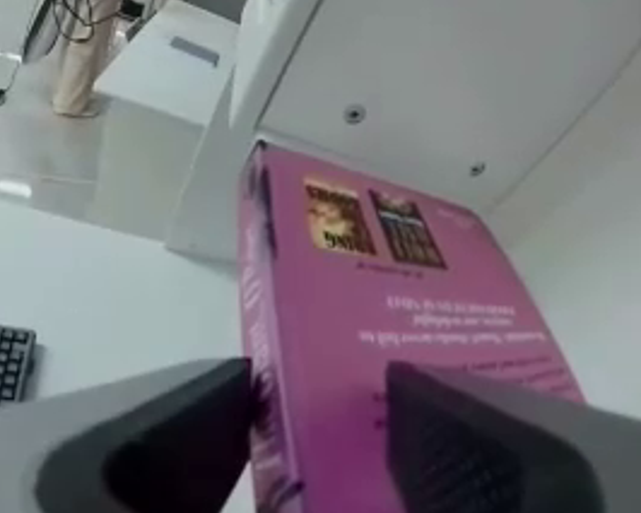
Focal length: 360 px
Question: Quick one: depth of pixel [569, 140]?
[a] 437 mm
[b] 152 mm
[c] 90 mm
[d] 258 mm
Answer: [d] 258 mm

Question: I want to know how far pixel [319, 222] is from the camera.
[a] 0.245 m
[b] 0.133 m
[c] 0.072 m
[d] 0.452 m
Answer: [b] 0.133 m

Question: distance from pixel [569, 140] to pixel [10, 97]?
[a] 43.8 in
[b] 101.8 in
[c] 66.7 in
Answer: [b] 101.8 in

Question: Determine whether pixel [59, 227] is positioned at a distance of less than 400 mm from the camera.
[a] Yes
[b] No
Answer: [b] No

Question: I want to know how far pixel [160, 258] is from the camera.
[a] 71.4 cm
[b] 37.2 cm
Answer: [a] 71.4 cm

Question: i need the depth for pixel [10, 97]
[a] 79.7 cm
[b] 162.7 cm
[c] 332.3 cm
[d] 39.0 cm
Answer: [b] 162.7 cm

